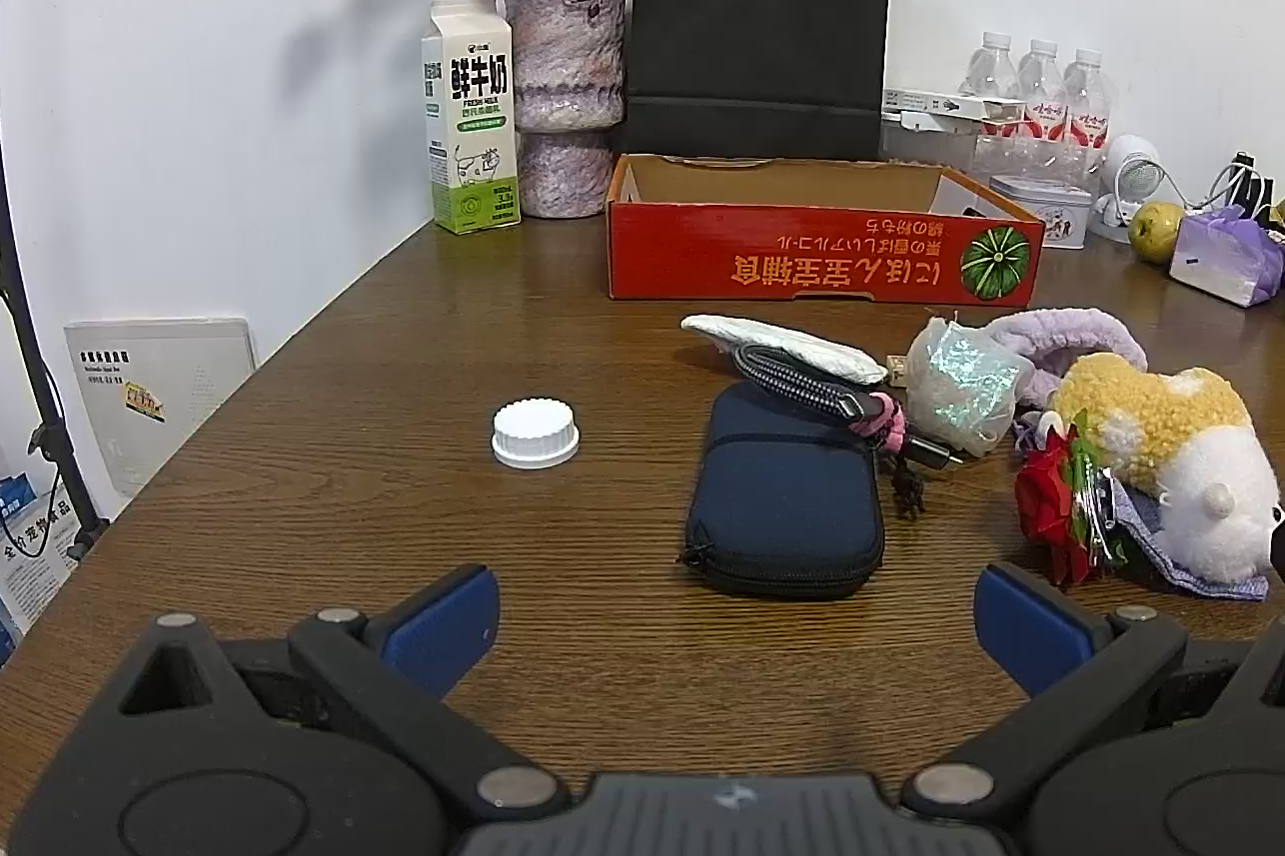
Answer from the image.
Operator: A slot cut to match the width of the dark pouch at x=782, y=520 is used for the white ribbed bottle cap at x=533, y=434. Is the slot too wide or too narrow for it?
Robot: too wide
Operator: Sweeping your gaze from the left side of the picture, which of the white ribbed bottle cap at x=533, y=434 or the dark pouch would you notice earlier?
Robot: the white ribbed bottle cap
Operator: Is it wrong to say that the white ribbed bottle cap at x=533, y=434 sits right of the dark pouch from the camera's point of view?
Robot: yes
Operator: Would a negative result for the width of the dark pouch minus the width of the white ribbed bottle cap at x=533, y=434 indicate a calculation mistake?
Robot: yes
